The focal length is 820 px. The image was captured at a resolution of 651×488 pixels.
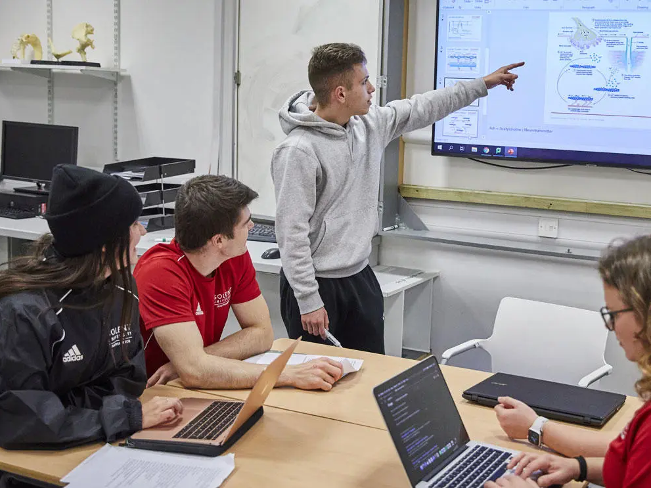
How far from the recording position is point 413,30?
12.2 ft

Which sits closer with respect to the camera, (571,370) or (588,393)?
(588,393)

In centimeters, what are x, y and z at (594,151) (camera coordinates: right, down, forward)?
(112, -39, 338)

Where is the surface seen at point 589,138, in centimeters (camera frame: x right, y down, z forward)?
(110, -44, 339)

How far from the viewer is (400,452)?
1.48 meters

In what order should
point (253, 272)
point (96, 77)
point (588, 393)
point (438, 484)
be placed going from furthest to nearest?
point (96, 77), point (253, 272), point (588, 393), point (438, 484)

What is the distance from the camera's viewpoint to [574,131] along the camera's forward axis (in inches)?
134

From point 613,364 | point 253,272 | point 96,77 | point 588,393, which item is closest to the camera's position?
point 588,393

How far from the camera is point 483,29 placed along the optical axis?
351 centimetres

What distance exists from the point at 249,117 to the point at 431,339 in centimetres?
141

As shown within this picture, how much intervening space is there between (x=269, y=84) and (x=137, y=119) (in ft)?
3.14

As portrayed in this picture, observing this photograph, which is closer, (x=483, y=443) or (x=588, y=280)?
(x=483, y=443)

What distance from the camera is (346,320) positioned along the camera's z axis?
2.87 m

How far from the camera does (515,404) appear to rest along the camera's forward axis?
1.79 m

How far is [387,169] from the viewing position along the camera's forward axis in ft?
12.2

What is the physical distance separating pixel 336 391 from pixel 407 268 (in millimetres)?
1849

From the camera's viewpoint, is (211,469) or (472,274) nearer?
(211,469)

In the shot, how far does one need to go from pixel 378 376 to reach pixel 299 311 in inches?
26.1

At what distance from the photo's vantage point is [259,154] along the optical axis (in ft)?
13.4

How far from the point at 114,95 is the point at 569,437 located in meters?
3.59

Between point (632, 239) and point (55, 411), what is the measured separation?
1159 mm

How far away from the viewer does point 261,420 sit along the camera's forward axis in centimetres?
188

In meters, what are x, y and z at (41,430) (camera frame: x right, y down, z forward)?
(-0.57, 0.37, 1.67)
